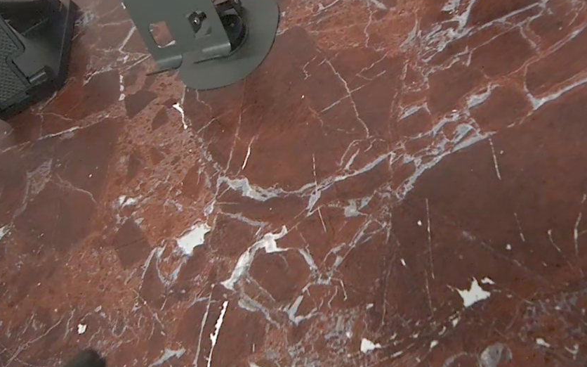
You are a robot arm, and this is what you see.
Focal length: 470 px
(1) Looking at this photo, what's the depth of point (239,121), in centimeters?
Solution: That's 30.8 cm.
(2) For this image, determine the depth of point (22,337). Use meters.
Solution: Point (22,337) sits about 0.318 m away.
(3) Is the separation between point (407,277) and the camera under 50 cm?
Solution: Yes
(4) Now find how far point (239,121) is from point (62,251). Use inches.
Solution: Around 5.5 in, point to point.
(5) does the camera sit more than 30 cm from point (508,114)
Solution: No
